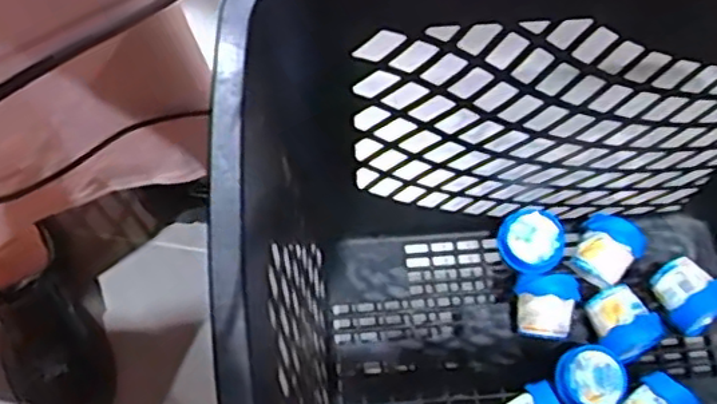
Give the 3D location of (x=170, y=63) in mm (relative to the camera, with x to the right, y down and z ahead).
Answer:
(-162, -119, 653)

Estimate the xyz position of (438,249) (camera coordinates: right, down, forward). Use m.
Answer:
(0.094, 0.056, 0.894)

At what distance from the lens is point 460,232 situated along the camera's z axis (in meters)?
0.88

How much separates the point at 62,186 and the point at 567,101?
0.47 m

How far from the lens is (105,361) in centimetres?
87.9

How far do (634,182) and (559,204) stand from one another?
0.262ft

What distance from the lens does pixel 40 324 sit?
832 millimetres

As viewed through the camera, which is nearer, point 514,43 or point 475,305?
point 514,43

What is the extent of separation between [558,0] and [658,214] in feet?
1.46

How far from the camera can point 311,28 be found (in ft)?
1.68

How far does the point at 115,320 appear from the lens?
2.973 feet

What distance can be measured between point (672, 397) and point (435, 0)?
0.49 metres

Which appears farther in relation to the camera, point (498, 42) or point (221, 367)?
point (498, 42)

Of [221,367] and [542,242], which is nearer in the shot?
[221,367]

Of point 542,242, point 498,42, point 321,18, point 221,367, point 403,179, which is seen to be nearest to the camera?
point 221,367

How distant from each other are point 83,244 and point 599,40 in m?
0.66

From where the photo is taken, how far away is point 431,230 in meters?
0.87

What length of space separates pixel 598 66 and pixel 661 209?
0.34 metres

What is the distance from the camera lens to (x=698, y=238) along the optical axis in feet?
2.89

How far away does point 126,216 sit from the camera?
3.102 feet

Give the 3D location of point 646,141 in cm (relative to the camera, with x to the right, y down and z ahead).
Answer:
(27.2, -5.7, 71.7)

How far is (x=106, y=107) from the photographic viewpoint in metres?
0.63

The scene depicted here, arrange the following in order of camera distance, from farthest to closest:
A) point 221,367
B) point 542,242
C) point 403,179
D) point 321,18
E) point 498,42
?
point 542,242 > point 403,179 > point 498,42 > point 321,18 > point 221,367
